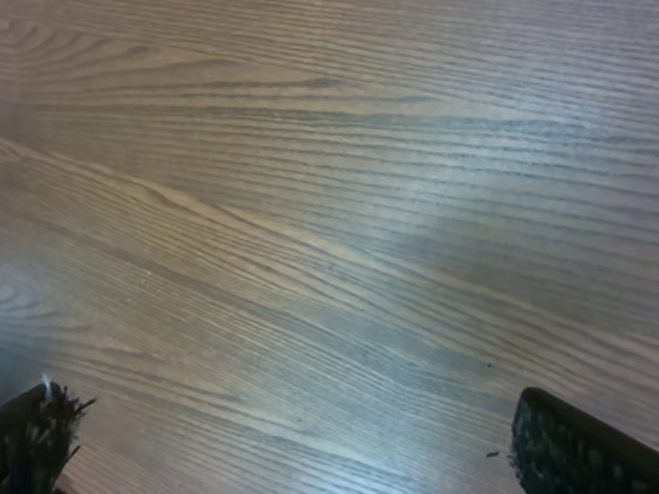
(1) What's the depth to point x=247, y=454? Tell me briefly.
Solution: About 40.0 centimetres from the camera.
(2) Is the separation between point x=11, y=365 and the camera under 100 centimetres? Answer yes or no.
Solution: yes
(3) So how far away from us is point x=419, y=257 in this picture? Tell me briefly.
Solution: Approximately 33.6 centimetres.
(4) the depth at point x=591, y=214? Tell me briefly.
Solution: Somewhere near 30.0 centimetres.
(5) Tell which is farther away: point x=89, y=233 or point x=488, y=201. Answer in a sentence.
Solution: I think point x=89, y=233.
